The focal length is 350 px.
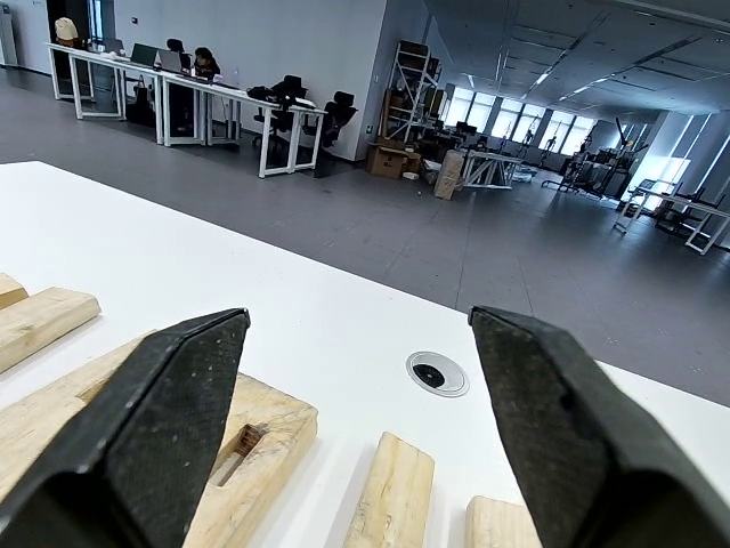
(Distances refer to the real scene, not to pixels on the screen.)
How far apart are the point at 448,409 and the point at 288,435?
14.2 centimetres

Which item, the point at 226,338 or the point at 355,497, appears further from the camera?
the point at 355,497

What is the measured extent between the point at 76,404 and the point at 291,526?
0.134 meters

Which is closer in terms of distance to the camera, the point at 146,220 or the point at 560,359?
the point at 560,359

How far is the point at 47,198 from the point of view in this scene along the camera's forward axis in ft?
1.497

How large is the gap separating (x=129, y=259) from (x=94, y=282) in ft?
0.174

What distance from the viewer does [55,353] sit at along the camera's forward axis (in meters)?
0.247

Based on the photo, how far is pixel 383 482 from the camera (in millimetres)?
194

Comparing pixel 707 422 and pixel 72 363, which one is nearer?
pixel 72 363

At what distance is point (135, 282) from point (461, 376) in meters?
0.327

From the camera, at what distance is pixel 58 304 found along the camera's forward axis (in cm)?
26.0

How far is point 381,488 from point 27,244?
16.67 inches

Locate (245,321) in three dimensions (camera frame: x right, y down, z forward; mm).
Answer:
(-33, 7, 99)

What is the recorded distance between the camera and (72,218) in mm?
423

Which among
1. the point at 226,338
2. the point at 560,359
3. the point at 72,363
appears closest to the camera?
the point at 560,359

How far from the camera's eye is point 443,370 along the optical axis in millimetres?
327

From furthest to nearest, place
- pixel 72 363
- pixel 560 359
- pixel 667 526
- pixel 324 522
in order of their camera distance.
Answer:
pixel 72 363, pixel 324 522, pixel 560 359, pixel 667 526

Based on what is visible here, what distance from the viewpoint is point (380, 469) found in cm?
20.0

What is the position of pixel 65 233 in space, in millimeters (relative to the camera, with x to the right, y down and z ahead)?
(-333, -71, 391)

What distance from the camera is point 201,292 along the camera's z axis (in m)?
0.349

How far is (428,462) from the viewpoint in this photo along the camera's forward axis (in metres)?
0.211

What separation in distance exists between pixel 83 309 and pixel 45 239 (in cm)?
17.7

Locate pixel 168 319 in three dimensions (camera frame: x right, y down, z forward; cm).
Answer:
(-16.9, 2.0, 30.6)
